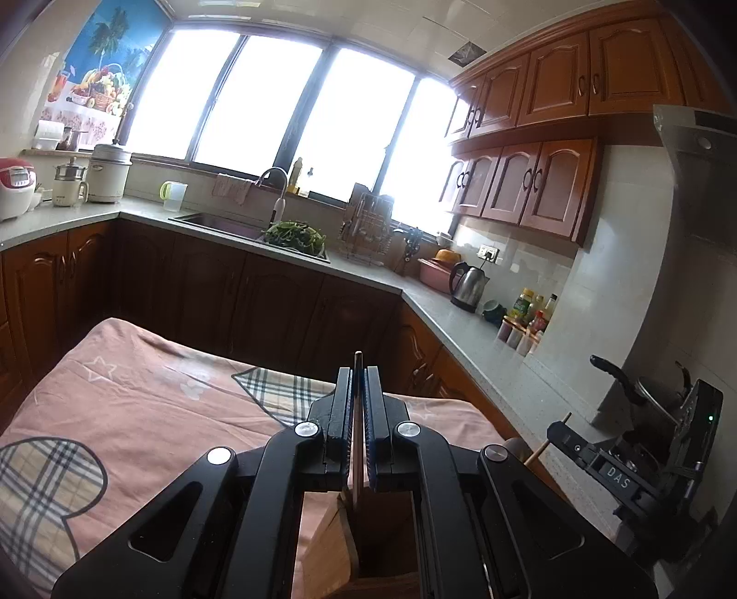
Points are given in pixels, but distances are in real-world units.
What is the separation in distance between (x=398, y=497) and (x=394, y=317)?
115.0 centimetres

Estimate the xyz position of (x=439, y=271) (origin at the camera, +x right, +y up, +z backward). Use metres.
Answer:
(0.489, 0.181, -1.592)

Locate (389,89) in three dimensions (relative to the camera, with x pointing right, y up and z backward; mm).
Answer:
(251, 1541, -1624)

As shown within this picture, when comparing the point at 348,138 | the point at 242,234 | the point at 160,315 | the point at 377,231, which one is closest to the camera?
the point at 160,315

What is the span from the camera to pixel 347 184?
1.812 meters

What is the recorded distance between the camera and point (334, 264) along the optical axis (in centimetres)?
129.1

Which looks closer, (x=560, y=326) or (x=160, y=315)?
(x=560, y=326)

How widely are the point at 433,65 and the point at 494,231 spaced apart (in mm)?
1285

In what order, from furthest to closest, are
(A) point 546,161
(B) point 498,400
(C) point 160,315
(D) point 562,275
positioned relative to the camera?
(C) point 160,315 → (D) point 562,275 → (A) point 546,161 → (B) point 498,400

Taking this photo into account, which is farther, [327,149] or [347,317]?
[327,149]

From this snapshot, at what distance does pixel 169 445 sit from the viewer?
254mm

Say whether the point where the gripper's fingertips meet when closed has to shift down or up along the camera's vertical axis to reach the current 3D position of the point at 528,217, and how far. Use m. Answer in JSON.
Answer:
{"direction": "up", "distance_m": 0.372}

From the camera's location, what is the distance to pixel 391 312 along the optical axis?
4.325ft

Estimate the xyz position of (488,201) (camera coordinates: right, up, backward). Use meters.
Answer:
(0.658, 0.496, -1.229)

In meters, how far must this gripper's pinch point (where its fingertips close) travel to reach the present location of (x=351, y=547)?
0.110

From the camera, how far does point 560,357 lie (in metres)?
0.729

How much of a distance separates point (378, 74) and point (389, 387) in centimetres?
204.9

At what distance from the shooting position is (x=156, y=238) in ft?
3.373

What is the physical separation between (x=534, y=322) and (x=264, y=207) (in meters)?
1.534

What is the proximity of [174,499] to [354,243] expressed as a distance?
5.174 feet

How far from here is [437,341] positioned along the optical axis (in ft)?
3.022

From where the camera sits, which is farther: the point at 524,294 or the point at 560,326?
the point at 524,294

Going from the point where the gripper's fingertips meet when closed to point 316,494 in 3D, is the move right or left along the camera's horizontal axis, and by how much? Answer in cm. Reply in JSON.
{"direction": "left", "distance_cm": 4.4}

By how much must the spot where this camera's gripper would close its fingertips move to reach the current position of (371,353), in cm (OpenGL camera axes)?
(8.0, -21.5, -124.5)

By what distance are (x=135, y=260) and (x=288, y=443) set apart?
1.415 m

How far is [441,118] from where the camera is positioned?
173.6 cm

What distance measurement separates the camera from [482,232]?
1695 millimetres
